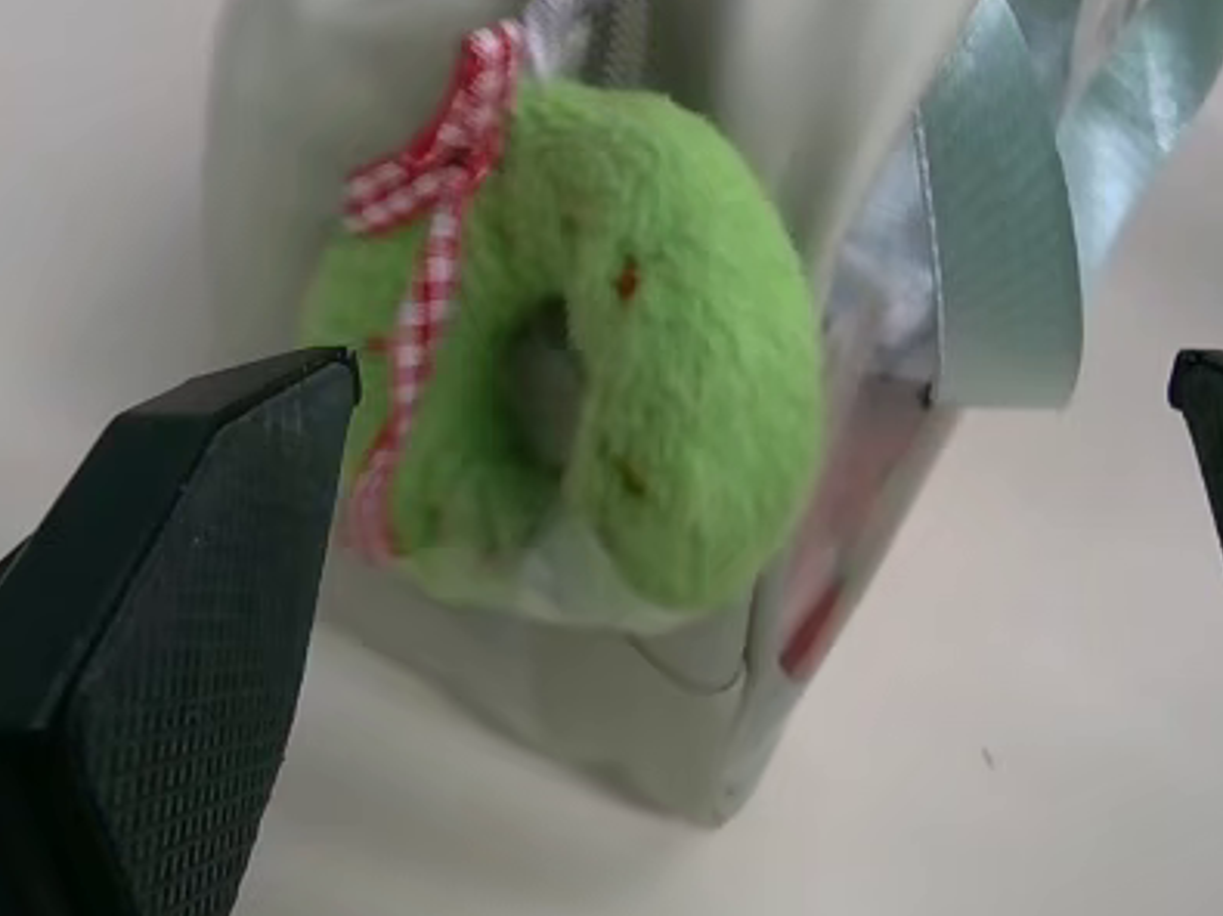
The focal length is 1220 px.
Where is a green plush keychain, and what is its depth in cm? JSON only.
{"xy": [602, 205], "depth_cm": 11.0}
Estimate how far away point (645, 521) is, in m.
0.11
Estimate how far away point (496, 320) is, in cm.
12.2
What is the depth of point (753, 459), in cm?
10.9
